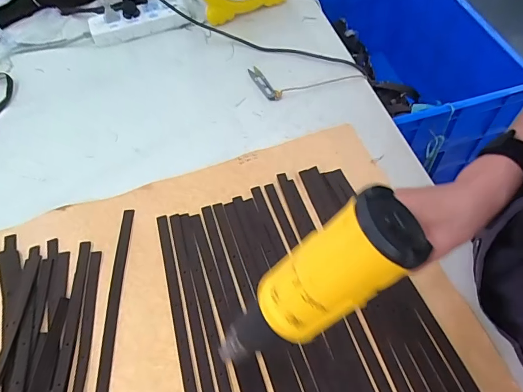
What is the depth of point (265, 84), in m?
0.70
